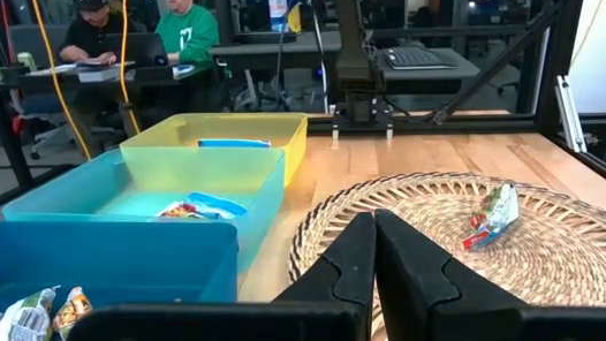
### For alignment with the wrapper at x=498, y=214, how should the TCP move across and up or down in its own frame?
right by 16.9 cm and down by 13.8 cm

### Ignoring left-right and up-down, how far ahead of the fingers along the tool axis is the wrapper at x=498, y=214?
approx. 26.7 cm

